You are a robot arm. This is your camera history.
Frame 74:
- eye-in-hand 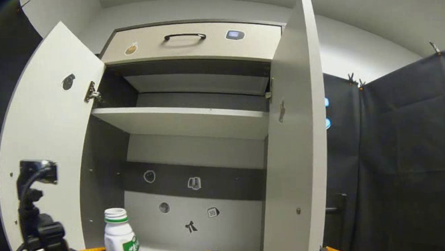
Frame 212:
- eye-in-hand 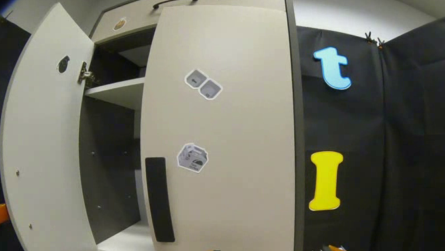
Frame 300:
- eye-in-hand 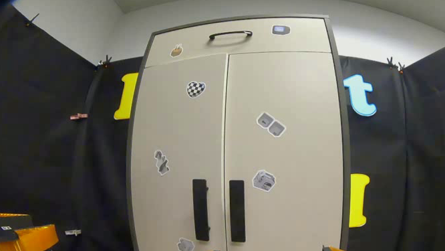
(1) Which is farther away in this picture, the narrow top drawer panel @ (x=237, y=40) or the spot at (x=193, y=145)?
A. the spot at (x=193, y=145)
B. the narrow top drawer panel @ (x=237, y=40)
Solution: B.
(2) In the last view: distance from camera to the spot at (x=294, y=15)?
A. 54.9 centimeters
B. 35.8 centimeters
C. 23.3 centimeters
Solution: A.
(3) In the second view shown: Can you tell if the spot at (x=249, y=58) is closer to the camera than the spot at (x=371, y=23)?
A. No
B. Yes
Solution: B.
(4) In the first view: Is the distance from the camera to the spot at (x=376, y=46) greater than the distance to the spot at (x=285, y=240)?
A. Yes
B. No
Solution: A.
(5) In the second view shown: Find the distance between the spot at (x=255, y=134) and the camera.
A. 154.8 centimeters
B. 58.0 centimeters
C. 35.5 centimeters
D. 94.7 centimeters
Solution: C.
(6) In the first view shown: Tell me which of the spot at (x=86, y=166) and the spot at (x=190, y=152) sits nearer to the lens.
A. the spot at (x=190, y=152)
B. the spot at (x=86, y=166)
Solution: B.
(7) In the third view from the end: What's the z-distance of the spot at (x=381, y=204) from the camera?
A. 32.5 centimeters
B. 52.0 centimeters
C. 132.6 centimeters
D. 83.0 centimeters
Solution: D.
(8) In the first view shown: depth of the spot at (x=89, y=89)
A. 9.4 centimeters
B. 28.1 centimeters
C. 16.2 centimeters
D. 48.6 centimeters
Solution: D.
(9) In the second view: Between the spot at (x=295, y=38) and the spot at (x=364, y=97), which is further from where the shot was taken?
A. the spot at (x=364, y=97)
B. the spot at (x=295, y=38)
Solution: A.
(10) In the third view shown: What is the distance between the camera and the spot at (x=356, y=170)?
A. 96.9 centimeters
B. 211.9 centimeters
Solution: A.
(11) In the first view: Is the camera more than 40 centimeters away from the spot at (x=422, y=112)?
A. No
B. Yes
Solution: B.
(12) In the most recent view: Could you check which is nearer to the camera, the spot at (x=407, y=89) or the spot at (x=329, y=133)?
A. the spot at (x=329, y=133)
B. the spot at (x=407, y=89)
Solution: A.
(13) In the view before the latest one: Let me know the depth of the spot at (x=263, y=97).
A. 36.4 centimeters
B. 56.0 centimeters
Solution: A.
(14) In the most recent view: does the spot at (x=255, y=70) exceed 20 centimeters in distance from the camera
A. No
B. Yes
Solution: B.
